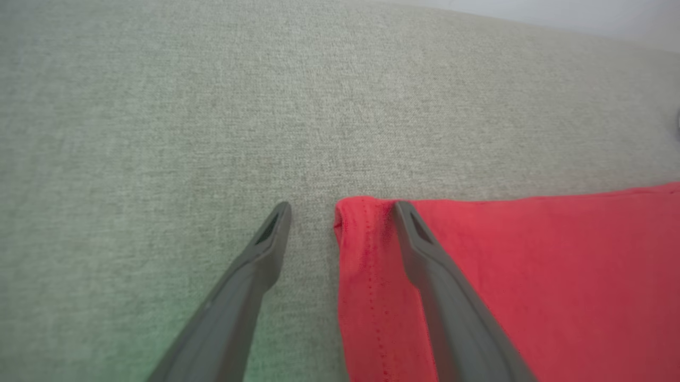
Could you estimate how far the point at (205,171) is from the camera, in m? about 0.11 meters
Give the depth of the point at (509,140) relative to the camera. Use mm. about 151 millimeters
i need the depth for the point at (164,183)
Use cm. about 10 centimeters
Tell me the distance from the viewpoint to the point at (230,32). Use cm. about 15 centimeters
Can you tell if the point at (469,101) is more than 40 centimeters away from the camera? no
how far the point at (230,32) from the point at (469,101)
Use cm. about 15 centimeters
